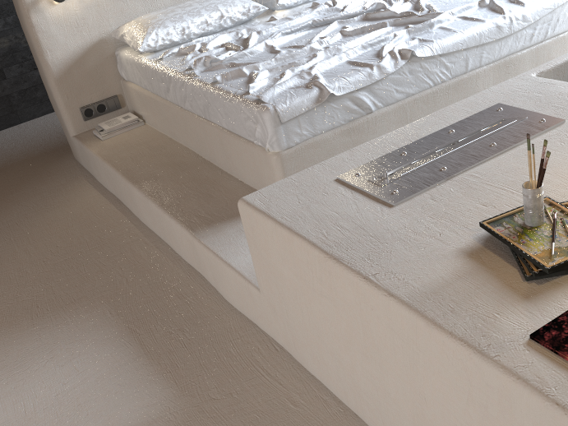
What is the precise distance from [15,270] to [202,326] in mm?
1242

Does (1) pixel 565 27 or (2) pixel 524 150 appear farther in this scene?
(1) pixel 565 27

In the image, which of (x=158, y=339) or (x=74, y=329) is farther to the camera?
(x=74, y=329)

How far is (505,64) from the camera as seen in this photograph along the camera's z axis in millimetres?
3472

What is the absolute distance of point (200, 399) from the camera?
2.42m

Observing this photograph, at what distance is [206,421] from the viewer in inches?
91.1

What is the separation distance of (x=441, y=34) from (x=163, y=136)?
66.3 inches

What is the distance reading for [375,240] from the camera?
192 centimetres

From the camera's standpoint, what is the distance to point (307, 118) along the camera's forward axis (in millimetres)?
3014

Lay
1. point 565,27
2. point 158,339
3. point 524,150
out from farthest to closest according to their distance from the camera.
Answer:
point 565,27 → point 158,339 → point 524,150

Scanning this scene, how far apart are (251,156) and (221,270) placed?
0.60 m

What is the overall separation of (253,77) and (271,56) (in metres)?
0.33

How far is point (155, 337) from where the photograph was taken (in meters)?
2.79

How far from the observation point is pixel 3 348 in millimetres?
2957

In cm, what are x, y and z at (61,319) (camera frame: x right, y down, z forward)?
(-92, 44, 306)

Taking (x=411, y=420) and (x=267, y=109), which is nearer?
(x=411, y=420)

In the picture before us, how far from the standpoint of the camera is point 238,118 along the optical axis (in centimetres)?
318

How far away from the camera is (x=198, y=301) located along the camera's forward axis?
2951 millimetres

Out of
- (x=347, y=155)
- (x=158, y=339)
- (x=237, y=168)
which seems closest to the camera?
(x=347, y=155)

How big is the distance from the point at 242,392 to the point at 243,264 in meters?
0.51

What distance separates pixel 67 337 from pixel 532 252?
1.95 meters

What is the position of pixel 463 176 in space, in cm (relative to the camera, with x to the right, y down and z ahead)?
(53, -11, 215)

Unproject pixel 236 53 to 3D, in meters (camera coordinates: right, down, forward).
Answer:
(-0.24, -0.81, 3.74)
